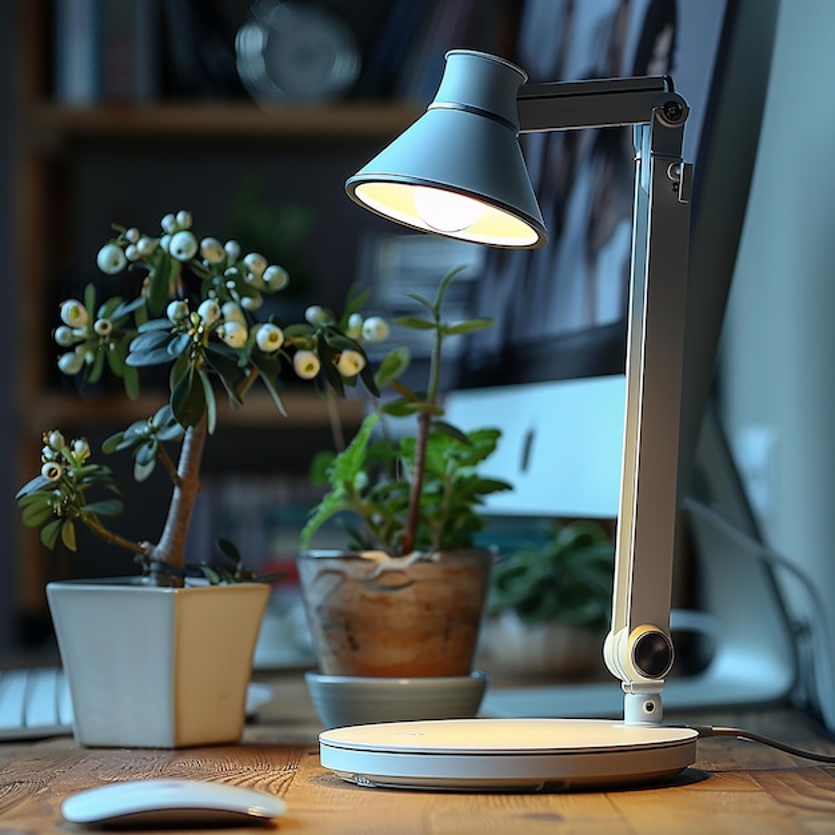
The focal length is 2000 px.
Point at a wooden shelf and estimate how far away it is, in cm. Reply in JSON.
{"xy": [214, 122], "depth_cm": 252.6}
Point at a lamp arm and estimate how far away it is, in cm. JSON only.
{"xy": [646, 360], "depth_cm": 108.0}
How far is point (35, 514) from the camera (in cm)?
120.3
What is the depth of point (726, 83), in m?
1.22
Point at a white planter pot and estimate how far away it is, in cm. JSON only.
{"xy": [156, 659], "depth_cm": 119.1}
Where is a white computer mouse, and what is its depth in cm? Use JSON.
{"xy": [171, 803], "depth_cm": 93.8}
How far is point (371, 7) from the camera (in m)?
2.75
